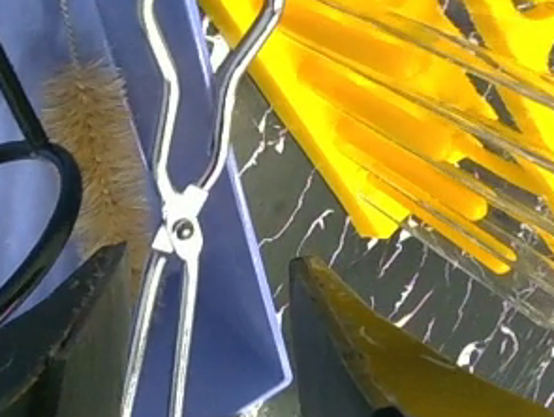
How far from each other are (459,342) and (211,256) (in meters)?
0.249

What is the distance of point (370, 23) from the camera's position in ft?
0.627

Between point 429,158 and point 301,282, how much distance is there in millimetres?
105

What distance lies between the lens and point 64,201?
166mm

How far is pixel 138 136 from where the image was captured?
229 millimetres

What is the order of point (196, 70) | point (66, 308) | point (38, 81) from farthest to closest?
point (38, 81) > point (196, 70) > point (66, 308)

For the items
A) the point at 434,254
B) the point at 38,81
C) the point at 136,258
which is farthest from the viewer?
the point at 434,254

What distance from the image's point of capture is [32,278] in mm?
155

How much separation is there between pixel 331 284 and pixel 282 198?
18.1 centimetres

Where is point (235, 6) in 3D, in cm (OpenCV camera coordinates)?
(-1.3, -6.5, 23.2)

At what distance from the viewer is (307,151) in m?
0.294

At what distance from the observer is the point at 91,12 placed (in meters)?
0.213

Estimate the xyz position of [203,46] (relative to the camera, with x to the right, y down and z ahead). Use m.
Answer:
(-0.017, -0.037, 0.162)

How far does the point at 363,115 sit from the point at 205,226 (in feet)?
0.209

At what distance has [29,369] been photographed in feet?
0.270

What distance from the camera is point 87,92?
0.707 ft

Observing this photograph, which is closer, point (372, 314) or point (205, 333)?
point (372, 314)

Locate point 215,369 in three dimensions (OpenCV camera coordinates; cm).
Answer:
(-2.0, 5.2, 23.9)

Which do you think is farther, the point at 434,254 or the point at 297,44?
the point at 434,254

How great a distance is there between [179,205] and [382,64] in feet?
0.232

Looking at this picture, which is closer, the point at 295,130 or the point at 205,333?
the point at 205,333

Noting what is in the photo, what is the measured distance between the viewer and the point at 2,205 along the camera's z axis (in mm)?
225
